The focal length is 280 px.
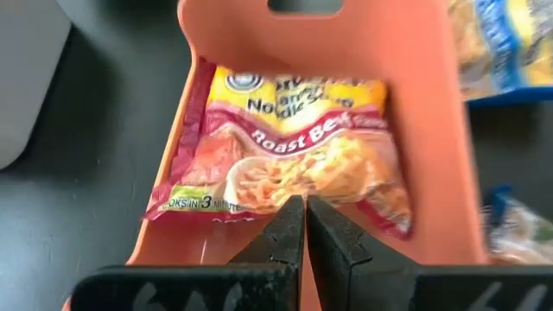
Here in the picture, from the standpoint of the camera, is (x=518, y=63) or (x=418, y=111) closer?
(x=418, y=111)

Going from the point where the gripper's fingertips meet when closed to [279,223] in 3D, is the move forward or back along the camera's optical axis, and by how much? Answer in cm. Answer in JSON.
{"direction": "back", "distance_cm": 3.1}

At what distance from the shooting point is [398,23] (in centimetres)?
16.2

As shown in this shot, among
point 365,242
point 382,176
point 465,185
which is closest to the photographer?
point 365,242

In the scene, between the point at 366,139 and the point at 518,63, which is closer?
the point at 366,139

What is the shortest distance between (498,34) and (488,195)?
10.2cm

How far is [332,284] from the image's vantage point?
70 millimetres

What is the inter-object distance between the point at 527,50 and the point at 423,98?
9.3 cm

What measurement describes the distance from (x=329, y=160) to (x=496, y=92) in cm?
12.4

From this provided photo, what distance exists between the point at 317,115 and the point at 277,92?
0.103 ft

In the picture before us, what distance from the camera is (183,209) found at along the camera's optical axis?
0.416 ft

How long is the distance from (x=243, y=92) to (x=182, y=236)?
0.295 feet

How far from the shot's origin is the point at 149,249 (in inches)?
5.37

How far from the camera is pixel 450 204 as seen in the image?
0.352 ft

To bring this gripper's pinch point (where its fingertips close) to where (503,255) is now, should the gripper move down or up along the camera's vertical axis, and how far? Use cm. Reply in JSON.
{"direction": "down", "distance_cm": 2.7}

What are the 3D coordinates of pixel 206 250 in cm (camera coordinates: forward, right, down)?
(17.6, -4.5, 5.9)

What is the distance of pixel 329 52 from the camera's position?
0.637ft

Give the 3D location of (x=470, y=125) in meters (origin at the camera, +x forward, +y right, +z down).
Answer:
(0.195, 0.134, -0.023)

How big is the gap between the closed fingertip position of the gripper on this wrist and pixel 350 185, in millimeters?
28

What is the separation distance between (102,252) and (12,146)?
0.120 m

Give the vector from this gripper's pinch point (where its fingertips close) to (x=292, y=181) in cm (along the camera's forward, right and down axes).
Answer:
(2.0, -0.4, -0.8)

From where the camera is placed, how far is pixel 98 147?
22.3cm

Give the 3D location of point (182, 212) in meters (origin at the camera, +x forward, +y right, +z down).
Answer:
(0.128, -0.044, 0.025)

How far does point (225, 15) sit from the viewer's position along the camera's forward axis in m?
0.177

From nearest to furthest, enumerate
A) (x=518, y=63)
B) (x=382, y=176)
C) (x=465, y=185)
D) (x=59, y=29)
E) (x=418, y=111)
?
(x=465, y=185) → (x=382, y=176) → (x=418, y=111) → (x=518, y=63) → (x=59, y=29)

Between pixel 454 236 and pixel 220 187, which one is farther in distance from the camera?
pixel 220 187

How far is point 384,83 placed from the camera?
0.612 ft
